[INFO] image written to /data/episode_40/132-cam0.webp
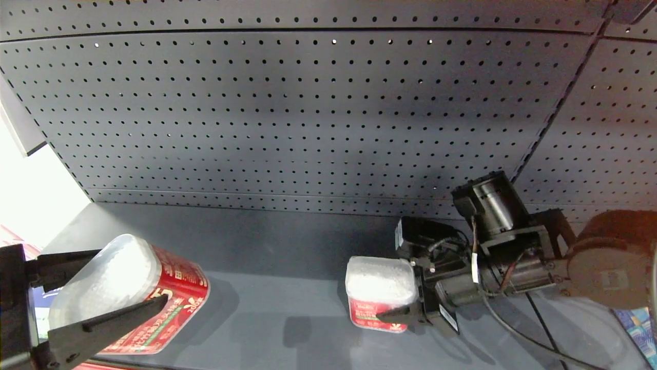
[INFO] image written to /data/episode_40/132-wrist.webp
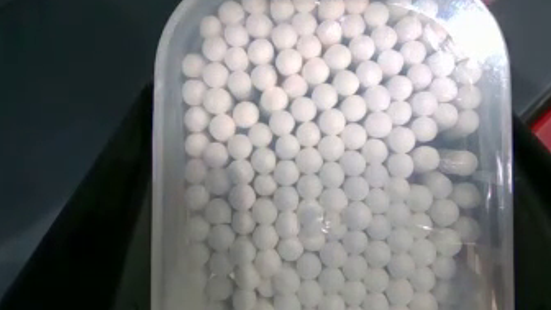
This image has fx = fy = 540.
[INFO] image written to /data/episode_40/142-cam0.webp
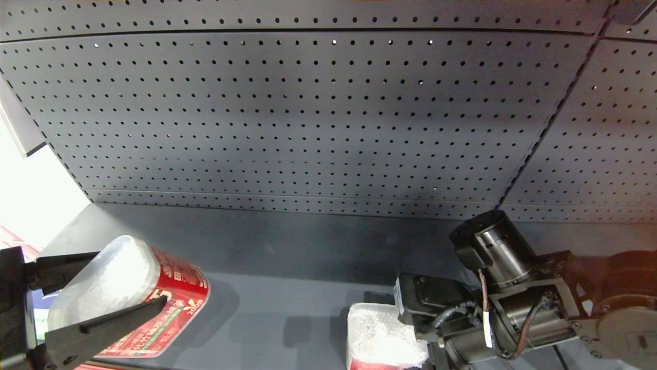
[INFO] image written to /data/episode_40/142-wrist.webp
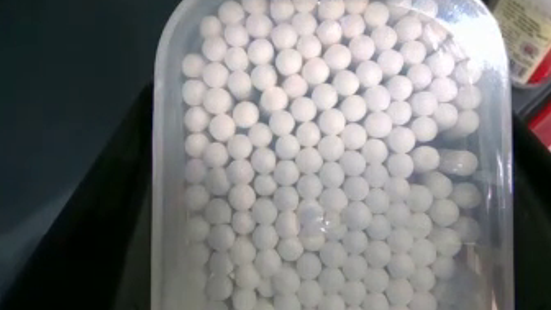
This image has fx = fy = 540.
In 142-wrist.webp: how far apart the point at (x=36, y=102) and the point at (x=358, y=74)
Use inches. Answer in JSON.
{"estimate_in": 10.8}

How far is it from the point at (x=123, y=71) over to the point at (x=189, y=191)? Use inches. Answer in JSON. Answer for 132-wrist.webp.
{"estimate_in": 10.0}

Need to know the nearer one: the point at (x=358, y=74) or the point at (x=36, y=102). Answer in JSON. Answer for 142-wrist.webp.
{"estimate": "point at (x=358, y=74)"}

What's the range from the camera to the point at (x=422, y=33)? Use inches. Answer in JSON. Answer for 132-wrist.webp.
{"estimate_in": 4.2}

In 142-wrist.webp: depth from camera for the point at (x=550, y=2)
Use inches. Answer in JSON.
{"estimate_in": 10.7}

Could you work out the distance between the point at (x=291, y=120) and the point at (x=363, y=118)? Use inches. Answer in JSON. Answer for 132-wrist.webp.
{"estimate_in": 0.6}

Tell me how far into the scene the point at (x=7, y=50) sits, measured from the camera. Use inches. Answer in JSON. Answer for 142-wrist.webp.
{"estimate_in": 13.2}

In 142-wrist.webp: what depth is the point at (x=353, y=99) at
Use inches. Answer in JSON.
{"estimate_in": 4.1}

